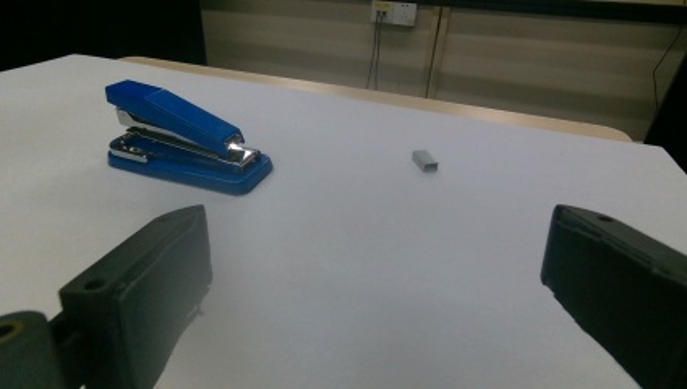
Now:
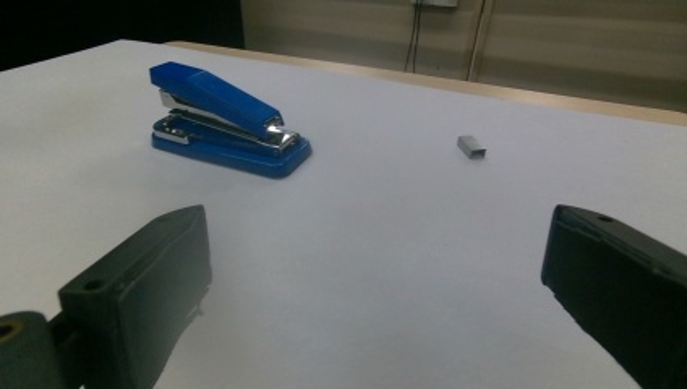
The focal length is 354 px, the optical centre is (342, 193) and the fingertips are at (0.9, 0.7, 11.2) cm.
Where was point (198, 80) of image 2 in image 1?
[156, 98]
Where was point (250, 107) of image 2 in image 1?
[209, 125]
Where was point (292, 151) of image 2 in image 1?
[253, 168]
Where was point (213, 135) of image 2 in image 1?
[172, 153]
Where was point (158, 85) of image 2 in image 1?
[115, 103]
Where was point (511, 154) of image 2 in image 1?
[460, 168]
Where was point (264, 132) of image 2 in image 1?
[225, 149]
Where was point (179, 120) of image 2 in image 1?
[136, 138]
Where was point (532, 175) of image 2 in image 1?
[481, 187]
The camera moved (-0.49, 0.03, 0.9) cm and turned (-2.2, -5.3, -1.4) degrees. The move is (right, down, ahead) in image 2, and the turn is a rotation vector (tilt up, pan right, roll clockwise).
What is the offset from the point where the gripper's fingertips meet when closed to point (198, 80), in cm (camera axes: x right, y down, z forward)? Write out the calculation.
Same point in image 1: (156, 98)
Lens distortion: small
Corrected for the turn = (156, 98) rotated by (2.2, 5.3, 1.4) degrees = (197, 84)
Shift in y = 84 - 80 = 4 px, too small to triangulate
Estimated depth ≈ 26.5 cm
Right of the camera ≈ -10.9 cm
Down from the camera ≈ -8.6 cm
Offset = (right, down, depth) - fingertips = (-10.9, -8.6, 26.5) - (0.9, 0.7, 11.2) = (-11.8, -9.3, 15.3) cm
Between the fingers? no
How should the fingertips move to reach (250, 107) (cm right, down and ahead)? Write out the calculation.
Same point in image 1: (209, 125)
Lens distortion: small
Corrected for the turn = (209, 125) rotated by (2.2, 5.3, 1.4) degrees = (246, 110)
Shift in x = 246 - 250 = -4 px, too small to triangulate
Estimated depth ≈ 25.8 cm
Right of the camera = (x - centre x) · depth / focal length = (250 - 342) · 25.8 / 354 = -6.7 cm
Down from the camera = (y - centre y) · depth / focal length = (107 - 193) · 25.8 / 354 = -6.3 cm
Offset = (right, down, depth) - fingertips = (-6.7, -6.3, 25.8) - (0.9, 0.7, 11.2) = (-7.6, -7.0, 14.6) cm
Between the fingers? no
